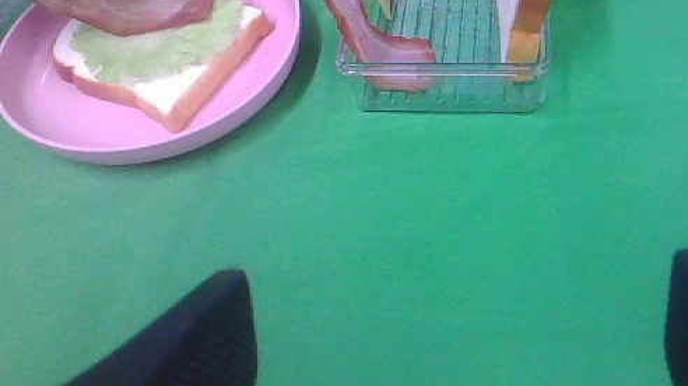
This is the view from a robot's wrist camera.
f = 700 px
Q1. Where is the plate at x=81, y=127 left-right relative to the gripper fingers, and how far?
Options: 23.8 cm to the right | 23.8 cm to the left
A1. 23.8 cm to the left

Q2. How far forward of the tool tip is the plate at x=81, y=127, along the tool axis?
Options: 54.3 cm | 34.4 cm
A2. 34.4 cm

